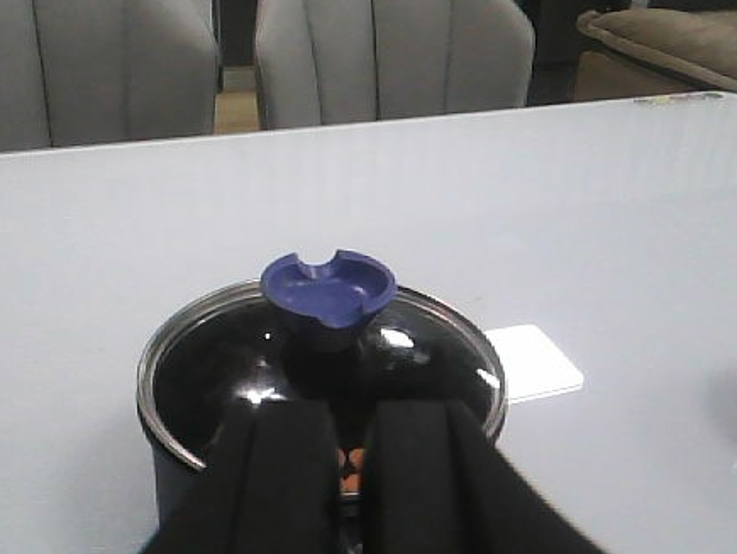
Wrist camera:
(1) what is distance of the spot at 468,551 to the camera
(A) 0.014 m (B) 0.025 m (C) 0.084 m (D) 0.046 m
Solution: C
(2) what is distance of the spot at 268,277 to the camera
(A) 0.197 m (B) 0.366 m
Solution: B
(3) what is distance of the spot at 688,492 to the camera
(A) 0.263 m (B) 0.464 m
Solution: B
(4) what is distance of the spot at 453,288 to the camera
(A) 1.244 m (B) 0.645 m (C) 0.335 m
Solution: B
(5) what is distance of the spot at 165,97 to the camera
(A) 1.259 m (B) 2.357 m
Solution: A
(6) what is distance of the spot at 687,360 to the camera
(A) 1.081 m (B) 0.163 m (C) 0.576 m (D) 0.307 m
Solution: C
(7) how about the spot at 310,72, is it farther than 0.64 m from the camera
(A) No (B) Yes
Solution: B
